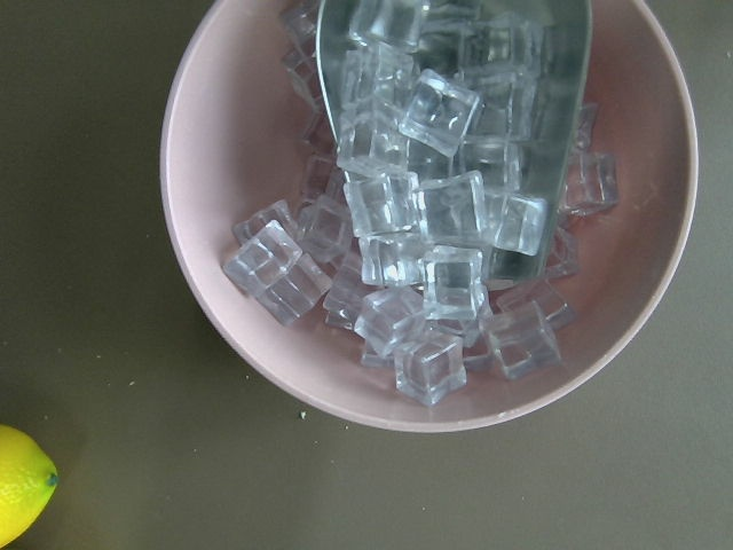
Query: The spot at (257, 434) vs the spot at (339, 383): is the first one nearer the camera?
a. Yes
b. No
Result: b
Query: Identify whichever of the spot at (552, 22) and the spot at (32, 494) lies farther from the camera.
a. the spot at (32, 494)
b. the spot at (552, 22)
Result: a
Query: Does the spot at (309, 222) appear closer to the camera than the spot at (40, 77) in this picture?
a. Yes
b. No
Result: a
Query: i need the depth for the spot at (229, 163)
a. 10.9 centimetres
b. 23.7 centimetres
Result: b
